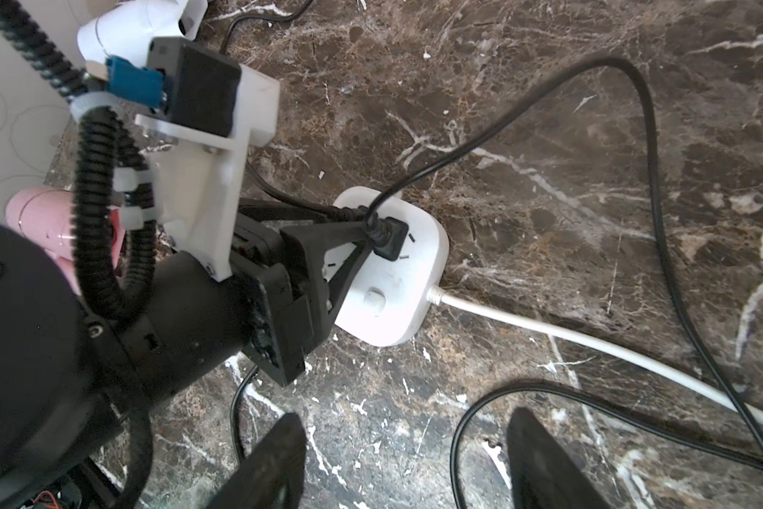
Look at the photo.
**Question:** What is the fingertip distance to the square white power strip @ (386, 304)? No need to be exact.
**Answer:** Approximately 15 cm.

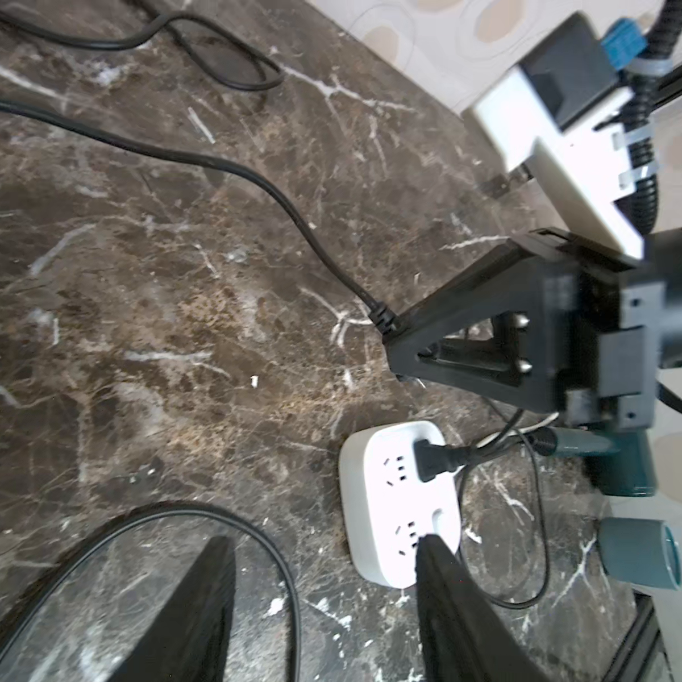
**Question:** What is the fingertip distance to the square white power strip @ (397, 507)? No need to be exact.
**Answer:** Approximately 18 cm.

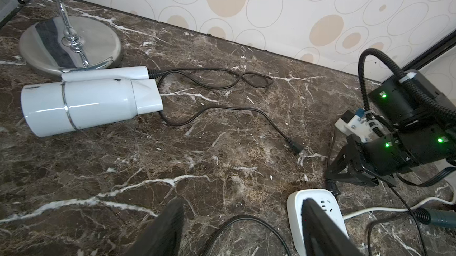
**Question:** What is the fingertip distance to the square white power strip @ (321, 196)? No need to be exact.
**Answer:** Approximately 30 cm.

